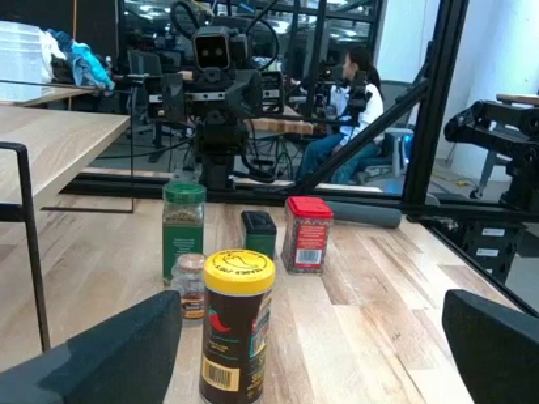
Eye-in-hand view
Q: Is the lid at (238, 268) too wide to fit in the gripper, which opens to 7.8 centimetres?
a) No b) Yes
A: a) No
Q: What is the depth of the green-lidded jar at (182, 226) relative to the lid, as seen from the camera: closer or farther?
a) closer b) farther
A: b) farther
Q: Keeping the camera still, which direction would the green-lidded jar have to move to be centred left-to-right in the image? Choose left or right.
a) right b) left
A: a) right
